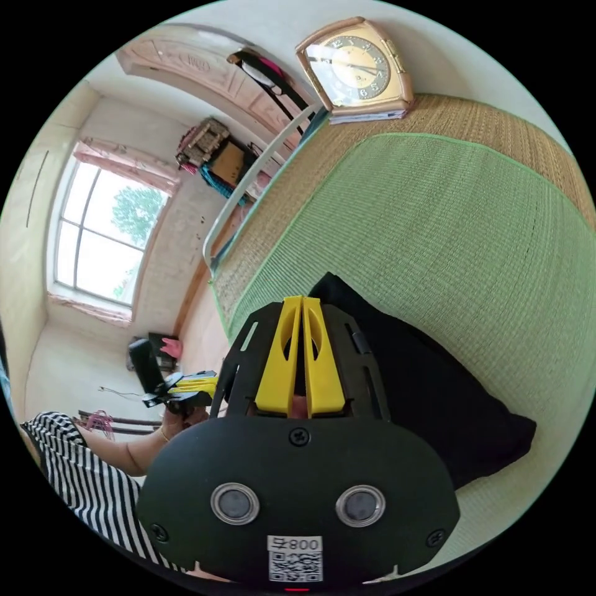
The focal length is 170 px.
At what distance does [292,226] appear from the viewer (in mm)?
347

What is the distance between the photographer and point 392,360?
15.8 centimetres

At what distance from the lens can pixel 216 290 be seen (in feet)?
1.647

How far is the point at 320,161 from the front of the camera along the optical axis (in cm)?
35.1

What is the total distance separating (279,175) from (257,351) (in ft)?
1.886

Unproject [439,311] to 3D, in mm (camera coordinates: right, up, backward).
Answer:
(149, -9, -150)

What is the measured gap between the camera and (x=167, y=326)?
236.6 cm

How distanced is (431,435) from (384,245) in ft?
0.754

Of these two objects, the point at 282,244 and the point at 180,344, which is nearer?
the point at 282,244

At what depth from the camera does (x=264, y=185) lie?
132.1 cm

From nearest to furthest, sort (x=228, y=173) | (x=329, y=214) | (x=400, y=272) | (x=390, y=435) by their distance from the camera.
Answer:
(x=390, y=435) < (x=400, y=272) < (x=329, y=214) < (x=228, y=173)

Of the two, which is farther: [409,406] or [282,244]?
[282,244]

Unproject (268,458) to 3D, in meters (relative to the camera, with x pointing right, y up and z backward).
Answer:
(-0.009, -0.045, -0.038)

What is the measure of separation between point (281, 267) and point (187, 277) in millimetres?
2430

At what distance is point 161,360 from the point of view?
2.089 m

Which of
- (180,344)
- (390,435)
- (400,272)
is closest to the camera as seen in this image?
(390,435)

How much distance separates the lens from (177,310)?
2337 millimetres

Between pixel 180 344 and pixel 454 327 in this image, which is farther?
pixel 180 344

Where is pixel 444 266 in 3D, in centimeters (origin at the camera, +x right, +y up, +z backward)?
(16.3, 4.1, -15.3)

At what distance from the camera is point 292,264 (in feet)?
1.034

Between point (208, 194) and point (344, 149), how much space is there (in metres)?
2.047

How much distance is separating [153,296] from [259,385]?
9.330 ft

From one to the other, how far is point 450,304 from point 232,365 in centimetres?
20.4
